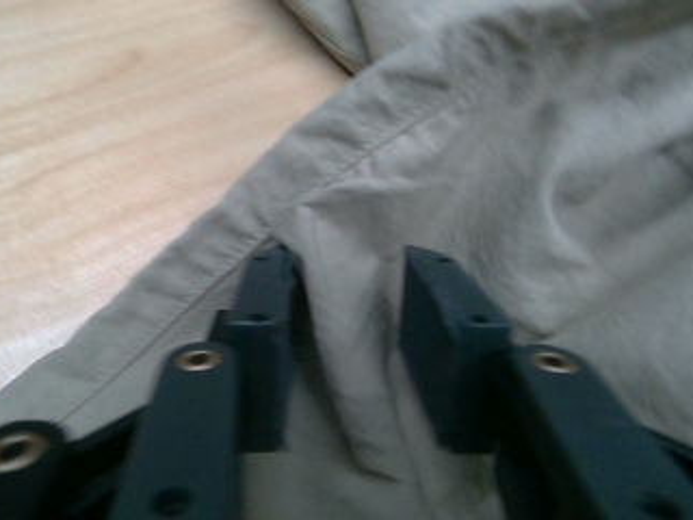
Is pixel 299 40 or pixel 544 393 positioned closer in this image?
pixel 544 393

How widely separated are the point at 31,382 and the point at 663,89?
0.646ft

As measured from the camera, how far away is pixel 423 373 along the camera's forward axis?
8.7cm

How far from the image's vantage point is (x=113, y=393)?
0.086 metres

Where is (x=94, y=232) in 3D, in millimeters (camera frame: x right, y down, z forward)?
(-68, -7, 121)

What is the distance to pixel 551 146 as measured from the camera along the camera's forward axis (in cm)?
14.2

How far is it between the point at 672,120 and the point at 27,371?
0.625 ft

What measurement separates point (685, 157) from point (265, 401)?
0.488ft

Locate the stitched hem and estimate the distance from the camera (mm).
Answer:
(204, 287), 99 mm

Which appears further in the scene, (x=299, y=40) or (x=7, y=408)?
(x=299, y=40)

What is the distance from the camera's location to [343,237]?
4.53 inches

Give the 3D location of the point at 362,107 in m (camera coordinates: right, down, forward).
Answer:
(0.004, -0.043, 0.133)

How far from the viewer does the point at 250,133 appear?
0.470 ft

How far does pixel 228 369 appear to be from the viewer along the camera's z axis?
0.216ft

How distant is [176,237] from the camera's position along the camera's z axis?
10.9 centimetres

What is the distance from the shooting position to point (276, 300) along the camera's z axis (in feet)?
0.269

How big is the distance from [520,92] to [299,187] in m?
0.083

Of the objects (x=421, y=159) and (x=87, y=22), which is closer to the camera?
(x=421, y=159)
